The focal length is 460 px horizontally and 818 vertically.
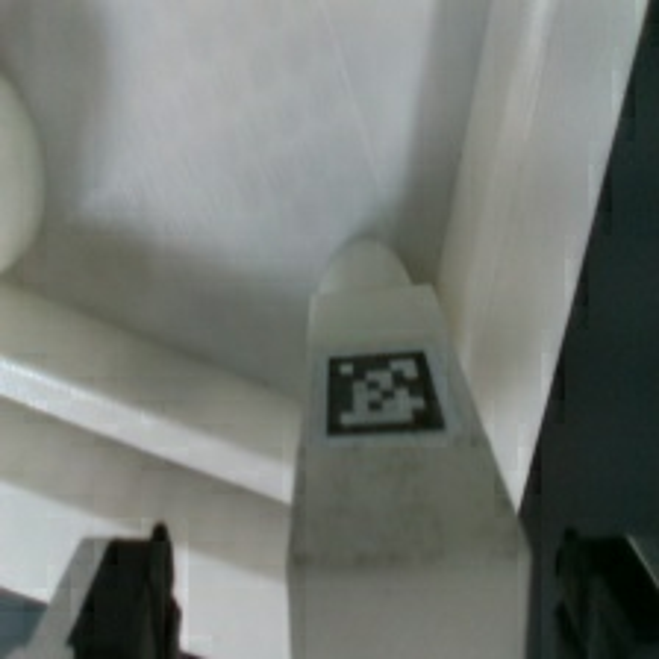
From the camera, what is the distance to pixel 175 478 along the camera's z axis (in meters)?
0.14

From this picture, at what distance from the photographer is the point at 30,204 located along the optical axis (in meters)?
0.14

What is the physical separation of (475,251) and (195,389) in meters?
0.08

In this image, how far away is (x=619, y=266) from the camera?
0.14 m

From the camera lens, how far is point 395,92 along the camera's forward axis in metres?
0.13

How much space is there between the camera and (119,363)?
0.454 ft

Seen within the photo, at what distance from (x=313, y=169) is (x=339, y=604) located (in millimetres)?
90

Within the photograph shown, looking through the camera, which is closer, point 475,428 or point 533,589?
point 475,428

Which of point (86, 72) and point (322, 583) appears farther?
point (86, 72)

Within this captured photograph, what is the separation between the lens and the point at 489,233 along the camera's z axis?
0.377ft

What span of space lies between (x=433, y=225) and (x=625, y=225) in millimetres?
59

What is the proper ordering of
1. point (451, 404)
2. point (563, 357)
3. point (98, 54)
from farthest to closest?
point (563, 357) → point (98, 54) → point (451, 404)

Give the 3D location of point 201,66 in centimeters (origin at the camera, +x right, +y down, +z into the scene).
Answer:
(-3.7, -4.1, 13.1)

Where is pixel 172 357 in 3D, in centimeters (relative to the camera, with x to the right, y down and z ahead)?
(-5.1, 0.6, 14.5)

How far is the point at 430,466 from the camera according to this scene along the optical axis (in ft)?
0.23

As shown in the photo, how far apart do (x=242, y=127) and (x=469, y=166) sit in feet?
0.21

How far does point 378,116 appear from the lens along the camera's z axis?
0.14 meters

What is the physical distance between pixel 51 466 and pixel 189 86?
2.82 inches

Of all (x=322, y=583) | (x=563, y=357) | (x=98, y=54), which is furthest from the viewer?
(x=563, y=357)

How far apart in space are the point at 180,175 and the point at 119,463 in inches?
2.00

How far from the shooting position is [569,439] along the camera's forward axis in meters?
0.16

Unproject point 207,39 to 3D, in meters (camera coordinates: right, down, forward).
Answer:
(-0.035, -0.045, 0.130)

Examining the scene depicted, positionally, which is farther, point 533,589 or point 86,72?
point 533,589
